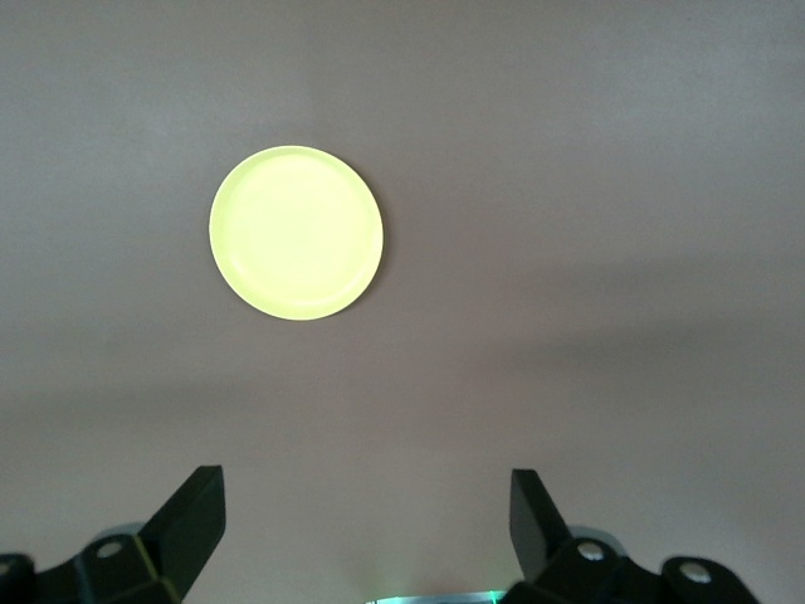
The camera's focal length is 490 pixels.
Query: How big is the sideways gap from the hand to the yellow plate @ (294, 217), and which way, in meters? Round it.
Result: Left 0.11 m.
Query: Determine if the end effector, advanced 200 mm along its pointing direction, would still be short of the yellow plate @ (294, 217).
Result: Yes.
